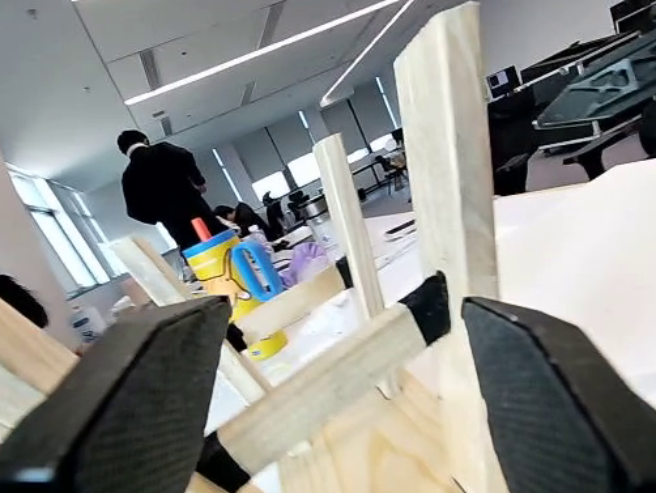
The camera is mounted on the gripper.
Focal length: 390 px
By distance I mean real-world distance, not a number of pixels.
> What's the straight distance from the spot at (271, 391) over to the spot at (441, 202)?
They're about 92 mm apart.
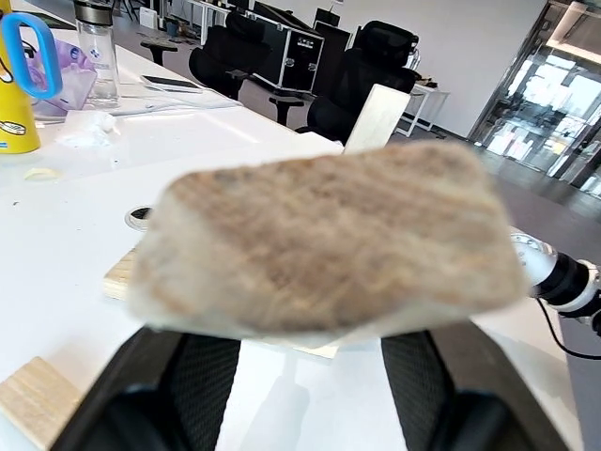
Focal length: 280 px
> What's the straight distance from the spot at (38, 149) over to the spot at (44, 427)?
They're about 458 mm apart.
